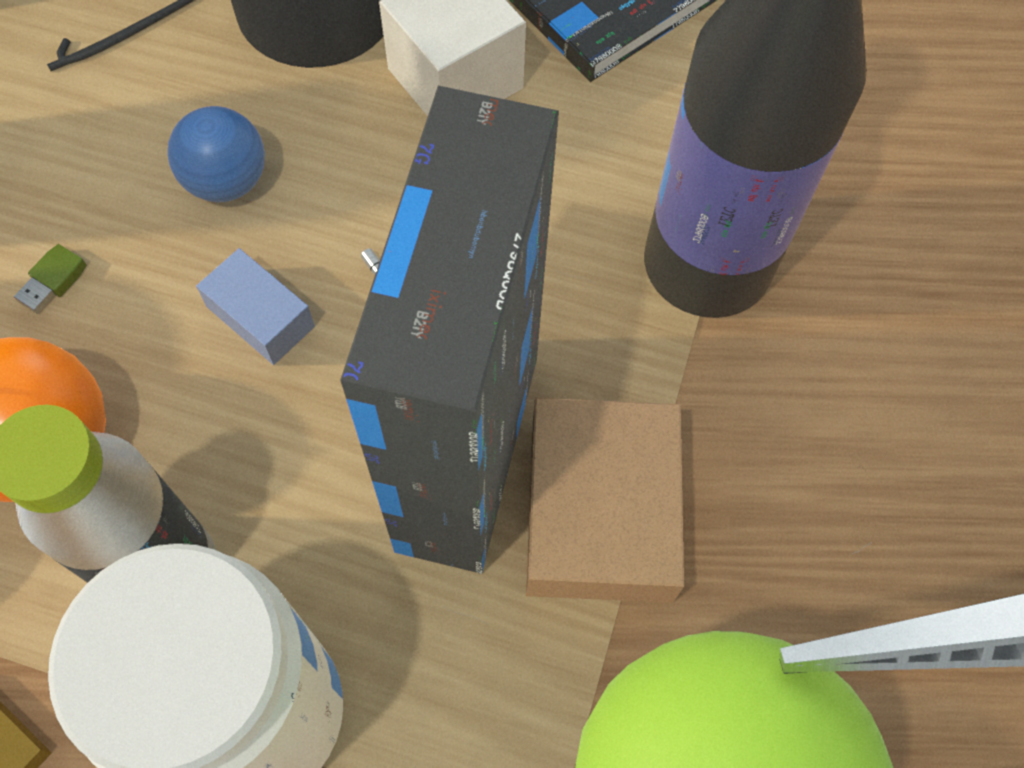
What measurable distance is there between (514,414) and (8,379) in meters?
0.191

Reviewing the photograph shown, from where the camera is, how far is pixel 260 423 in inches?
18.78

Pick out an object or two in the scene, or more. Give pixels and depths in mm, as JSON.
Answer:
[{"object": "USB stick", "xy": [50, 278], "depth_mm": 494}]

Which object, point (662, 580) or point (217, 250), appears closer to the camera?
point (662, 580)

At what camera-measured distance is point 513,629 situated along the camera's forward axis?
444 mm

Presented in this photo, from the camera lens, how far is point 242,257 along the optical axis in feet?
1.593

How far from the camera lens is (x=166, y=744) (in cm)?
30.3

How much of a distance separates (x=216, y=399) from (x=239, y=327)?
3.3 centimetres

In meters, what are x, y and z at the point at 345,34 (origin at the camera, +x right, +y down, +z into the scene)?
(-0.080, -0.169, 0.537)

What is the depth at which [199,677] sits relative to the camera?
0.310 meters

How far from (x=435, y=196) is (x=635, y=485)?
0.555 ft

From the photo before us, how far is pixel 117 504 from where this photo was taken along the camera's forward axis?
0.351 m

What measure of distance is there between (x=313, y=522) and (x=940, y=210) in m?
0.324

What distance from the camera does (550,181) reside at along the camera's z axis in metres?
0.353

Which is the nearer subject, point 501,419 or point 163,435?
point 501,419

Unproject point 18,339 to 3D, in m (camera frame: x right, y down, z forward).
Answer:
(-0.194, -0.017, 0.436)

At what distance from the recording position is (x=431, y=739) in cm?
42.7

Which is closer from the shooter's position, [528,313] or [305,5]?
[528,313]
